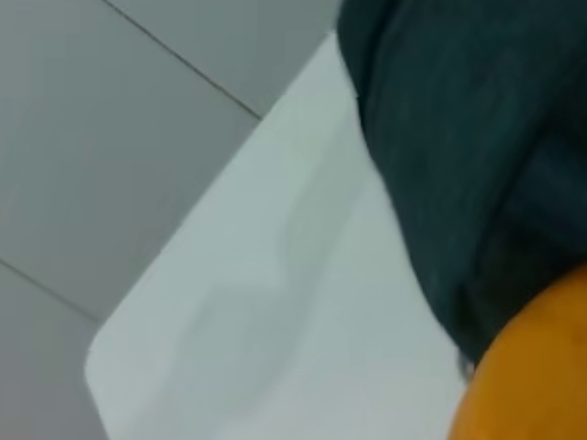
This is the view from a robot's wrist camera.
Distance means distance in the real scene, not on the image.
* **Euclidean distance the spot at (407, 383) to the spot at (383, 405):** 0.015 m
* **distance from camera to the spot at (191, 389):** 0.676 m
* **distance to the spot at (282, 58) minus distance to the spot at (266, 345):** 0.800 m
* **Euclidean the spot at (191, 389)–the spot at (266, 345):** 0.062 m
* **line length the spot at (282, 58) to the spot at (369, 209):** 0.819 m
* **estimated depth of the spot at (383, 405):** 0.530 m
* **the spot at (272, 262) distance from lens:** 0.688 m
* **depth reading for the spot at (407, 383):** 0.527 m
